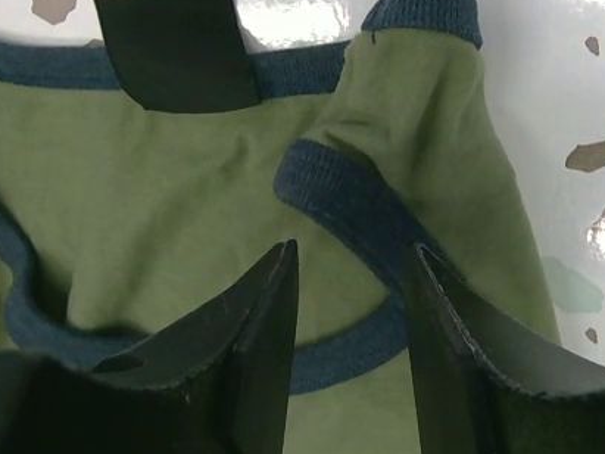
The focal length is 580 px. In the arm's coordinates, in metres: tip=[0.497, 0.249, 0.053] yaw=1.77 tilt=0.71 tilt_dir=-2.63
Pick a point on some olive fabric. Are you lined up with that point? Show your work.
Olive fabric: at (86, 215)
Spot straight below the gripper: (358, 246)
Error right in the image ≈ -0.106 m
Error up in the image ≈ -0.004 m
Image right, in the arm's axes = (cos(yaw), sin(yaw)) = (cos(1.77), sin(1.77)) = (-0.198, 0.980)
Image up, in the arm's axes = (-sin(yaw), cos(yaw)) = (-0.980, -0.198)
Move = error right × image right + error up × image up = -0.106 × (-0.198, 0.980) + (-0.004) × (-0.980, -0.198) = (0.025, -0.103) m
Target = tip + move = (0.497, 0.249) + (0.025, -0.103) = (0.522, 0.146) m
Length of the move = √(0.025² + (-0.103)²) = 0.106 m
Lined up (within 0.02 m)? 0.106 ≥ 0.02, so no
